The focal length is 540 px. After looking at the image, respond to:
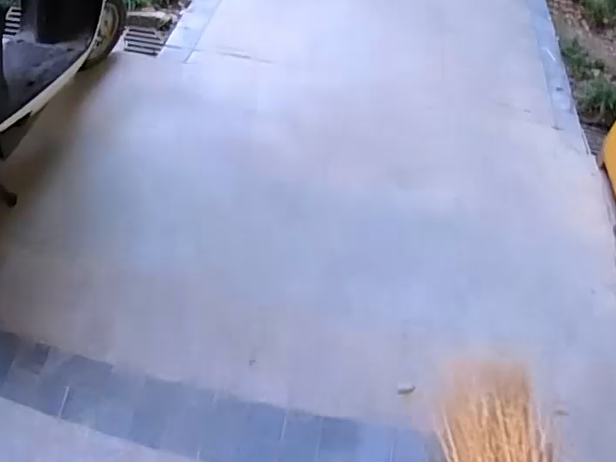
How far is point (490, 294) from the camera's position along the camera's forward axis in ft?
5.422

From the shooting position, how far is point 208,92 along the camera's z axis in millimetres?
2152

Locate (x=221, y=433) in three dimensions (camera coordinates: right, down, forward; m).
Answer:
(-0.228, 0.526, 1.323)

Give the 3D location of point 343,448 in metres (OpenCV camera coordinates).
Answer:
(0.087, 0.567, 1.319)

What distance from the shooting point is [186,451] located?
1.267 m

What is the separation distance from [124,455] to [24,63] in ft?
4.539

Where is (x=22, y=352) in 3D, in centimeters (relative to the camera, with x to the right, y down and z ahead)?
(-81.3, 34.8, 134.9)

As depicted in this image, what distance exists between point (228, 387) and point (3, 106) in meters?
1.051

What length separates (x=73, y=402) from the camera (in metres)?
1.281

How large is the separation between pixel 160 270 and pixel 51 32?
99.9cm

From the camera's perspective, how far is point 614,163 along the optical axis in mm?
2027

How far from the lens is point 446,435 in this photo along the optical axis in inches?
34.35

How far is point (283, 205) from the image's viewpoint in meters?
1.786

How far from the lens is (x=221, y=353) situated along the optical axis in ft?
4.811

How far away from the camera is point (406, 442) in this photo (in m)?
1.326

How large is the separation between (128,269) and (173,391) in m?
0.412

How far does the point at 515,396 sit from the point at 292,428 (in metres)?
0.613
